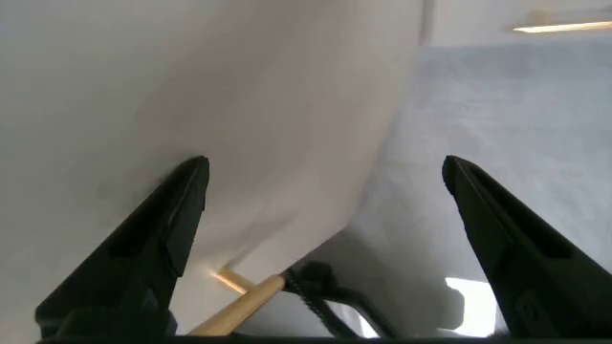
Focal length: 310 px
Query: Find the distance between point (470, 83) and the camera.
Result: 0.699 meters
Query: How far back from the lens is point (519, 104)?
Result: 0.668 meters
Query: the depth at point (562, 24)?
Result: 0.466 meters
Query: Tell me how far it is between point (519, 104) and point (411, 154).
Result: 0.244 meters
Query: What's the camera's distance to point (391, 168)?
Result: 0.738 meters
